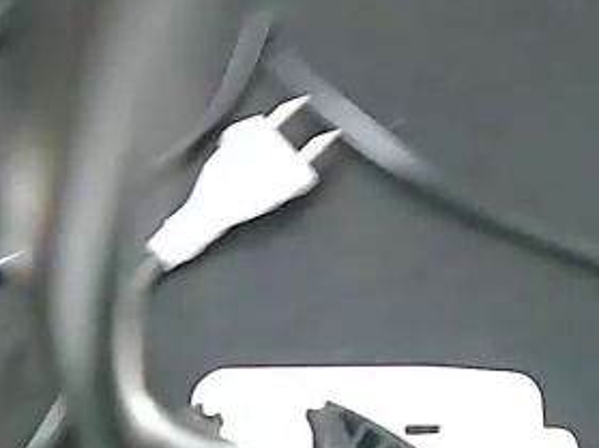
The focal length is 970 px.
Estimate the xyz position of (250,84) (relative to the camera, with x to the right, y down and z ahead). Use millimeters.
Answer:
(-14, -39, 277)

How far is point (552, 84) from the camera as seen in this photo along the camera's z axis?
28.6 cm

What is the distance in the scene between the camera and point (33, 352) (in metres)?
0.233

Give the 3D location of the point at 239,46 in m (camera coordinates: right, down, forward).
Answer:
(-0.017, -0.050, 0.282)

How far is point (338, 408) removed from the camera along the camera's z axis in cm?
12.6

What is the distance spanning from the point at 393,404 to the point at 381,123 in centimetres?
15.1

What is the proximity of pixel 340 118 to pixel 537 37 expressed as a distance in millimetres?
68

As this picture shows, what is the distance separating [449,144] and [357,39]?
0.141ft

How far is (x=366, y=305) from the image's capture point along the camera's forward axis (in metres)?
0.247

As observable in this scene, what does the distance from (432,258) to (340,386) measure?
0.126 m

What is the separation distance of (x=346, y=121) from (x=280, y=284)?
5.4 centimetres

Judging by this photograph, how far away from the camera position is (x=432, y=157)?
270mm

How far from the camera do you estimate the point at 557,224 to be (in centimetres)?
26.3

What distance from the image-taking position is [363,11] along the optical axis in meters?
0.293

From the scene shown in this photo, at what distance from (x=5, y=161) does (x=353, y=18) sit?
4.23 inches

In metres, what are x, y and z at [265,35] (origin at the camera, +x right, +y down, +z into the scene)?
(-0.010, -0.054, 0.285)

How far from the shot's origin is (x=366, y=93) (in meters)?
0.278

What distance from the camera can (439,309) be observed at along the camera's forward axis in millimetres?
248
